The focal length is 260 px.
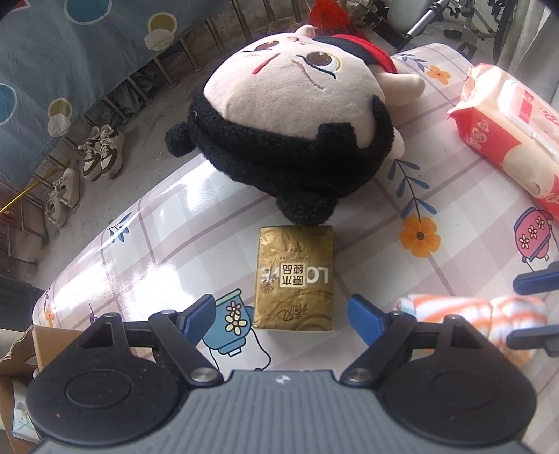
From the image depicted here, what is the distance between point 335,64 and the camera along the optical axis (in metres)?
0.134

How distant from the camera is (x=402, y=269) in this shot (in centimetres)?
17.9

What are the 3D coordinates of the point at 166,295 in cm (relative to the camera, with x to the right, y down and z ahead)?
(-10.7, 5.2, 21.6)

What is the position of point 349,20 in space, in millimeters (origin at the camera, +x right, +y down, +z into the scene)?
(250, -824, 701)

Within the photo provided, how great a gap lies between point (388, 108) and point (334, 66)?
4.79 inches

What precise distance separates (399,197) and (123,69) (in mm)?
1188

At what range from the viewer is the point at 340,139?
130mm

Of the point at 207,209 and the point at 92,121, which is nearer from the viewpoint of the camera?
the point at 207,209

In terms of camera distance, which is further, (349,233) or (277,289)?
(349,233)

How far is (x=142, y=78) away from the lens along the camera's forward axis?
0.910 metres

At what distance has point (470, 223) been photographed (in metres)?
0.177

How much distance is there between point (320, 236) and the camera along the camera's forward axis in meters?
0.165

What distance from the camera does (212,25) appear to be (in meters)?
0.855

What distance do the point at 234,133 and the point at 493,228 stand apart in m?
0.218

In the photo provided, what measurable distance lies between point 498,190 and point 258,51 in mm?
235

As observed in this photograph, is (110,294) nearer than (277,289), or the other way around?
(277,289)

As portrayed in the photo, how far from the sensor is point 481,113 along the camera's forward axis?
0.160 meters
